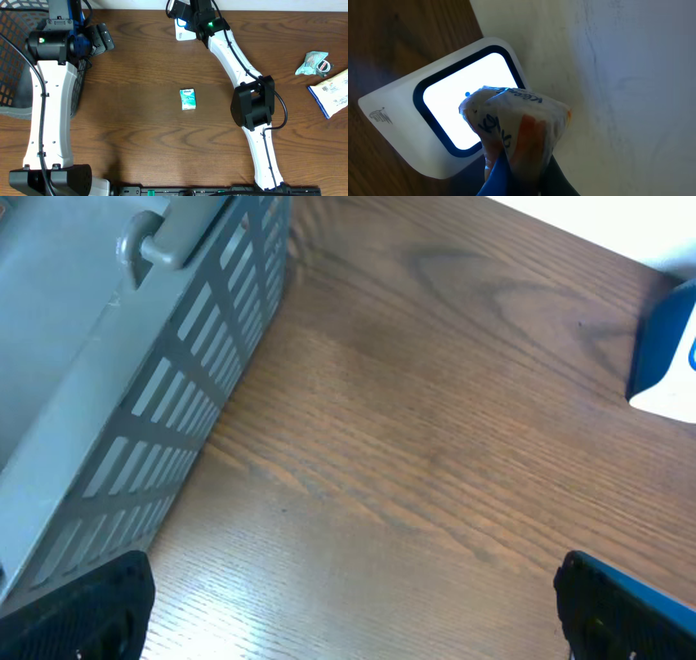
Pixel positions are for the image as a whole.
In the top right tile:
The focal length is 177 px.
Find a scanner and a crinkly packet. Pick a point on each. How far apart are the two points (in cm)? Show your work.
Scanner: pixel (397, 122), depth ≈ 12.4 cm
Crinkly packet: pixel (519, 122), depth ≈ 7.1 cm
Difference across the image ≈ 8.8 cm
Depth difference = 12.4 - 7.1 = 5.3 cm
Total distance = √(difference across the image² + depth difference²) = √(8.8² + 5.3²) = 10.3 cm
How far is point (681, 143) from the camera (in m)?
0.154
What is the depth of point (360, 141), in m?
0.151
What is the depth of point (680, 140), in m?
0.153
